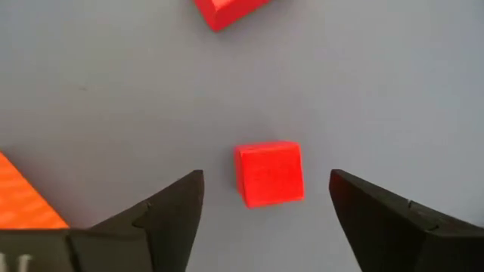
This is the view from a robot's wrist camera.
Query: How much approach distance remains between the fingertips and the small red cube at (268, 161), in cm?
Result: about 0.8 cm
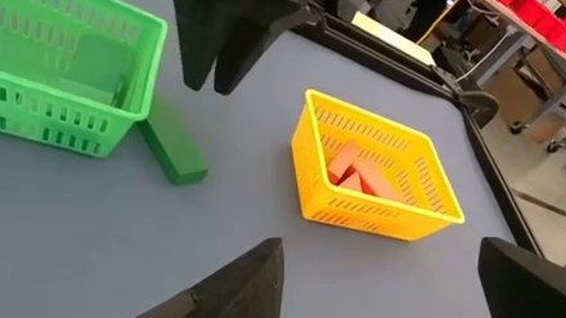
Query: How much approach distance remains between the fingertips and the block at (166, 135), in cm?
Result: about 19.2 cm
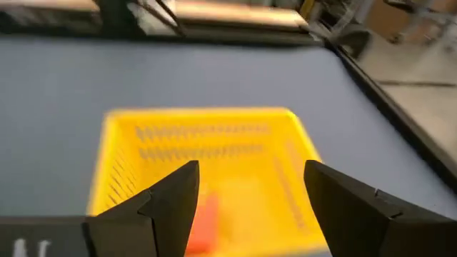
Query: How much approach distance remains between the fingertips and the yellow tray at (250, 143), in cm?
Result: about 10.1 cm
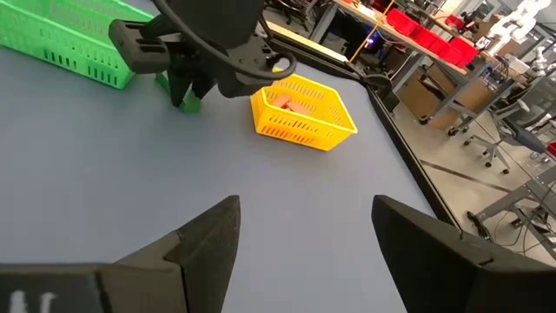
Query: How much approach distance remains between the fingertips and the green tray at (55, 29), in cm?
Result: about 19.2 cm
